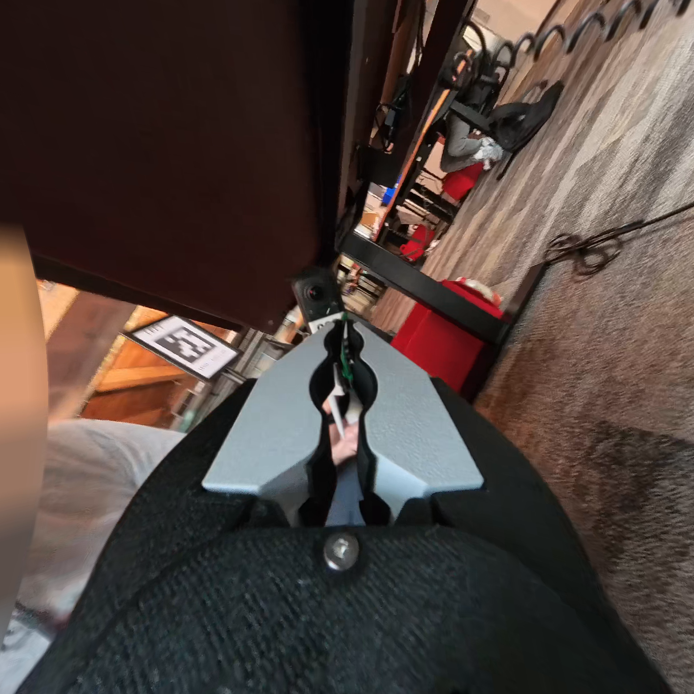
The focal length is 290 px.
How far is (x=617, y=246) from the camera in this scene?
728mm

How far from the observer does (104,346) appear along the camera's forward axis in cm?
303.3

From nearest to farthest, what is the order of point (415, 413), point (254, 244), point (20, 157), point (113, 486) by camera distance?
point (415, 413) < point (20, 157) < point (113, 486) < point (254, 244)

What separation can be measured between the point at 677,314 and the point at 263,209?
2.370 feet

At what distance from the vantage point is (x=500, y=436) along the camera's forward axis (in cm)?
7.6

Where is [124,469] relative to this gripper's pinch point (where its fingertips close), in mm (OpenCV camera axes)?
(-265, 160, 196)

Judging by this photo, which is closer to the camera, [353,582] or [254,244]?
[353,582]

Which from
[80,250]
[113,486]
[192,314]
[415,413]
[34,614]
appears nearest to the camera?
[415,413]

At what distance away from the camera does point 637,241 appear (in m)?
0.68

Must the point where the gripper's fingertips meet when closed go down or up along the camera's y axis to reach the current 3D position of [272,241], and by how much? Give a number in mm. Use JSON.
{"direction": "up", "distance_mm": 181}

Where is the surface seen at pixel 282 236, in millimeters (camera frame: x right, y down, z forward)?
(-125, -216, 569)

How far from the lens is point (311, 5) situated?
0.29 metres

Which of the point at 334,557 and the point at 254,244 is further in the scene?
the point at 254,244

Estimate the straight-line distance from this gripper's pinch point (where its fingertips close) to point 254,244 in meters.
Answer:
0.38

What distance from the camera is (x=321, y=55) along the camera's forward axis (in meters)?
0.34

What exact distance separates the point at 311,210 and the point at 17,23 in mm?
532

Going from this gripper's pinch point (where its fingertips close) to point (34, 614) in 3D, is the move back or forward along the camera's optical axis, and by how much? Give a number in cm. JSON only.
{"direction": "forward", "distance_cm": 7.7}

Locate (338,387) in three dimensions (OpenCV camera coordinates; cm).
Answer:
(-0.6, 2.8, 19.8)

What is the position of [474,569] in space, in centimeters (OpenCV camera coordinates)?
(2.1, 3.6, 4.8)

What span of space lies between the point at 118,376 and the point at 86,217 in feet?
19.02

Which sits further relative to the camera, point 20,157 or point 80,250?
point 80,250

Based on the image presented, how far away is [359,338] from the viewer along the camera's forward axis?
11.6cm

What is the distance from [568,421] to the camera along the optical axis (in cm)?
59.4

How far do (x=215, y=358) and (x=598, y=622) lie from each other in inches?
44.11

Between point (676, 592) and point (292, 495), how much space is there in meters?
0.54

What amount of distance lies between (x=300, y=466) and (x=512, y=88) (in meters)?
5.84

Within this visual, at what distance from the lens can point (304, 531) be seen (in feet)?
0.17
